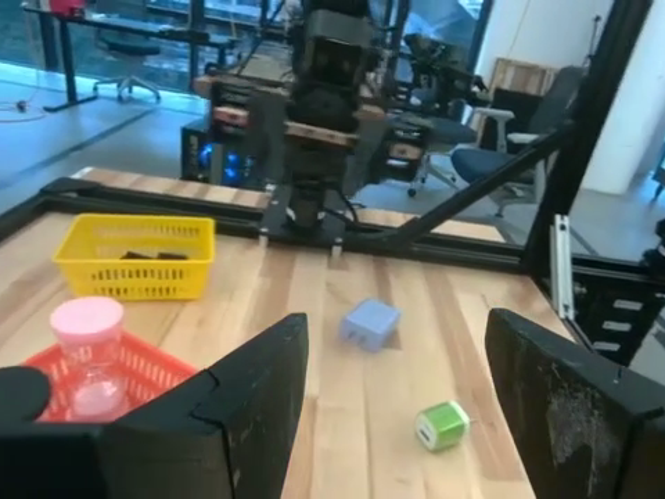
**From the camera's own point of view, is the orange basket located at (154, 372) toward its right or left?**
Left.

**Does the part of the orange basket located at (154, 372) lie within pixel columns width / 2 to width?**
No.

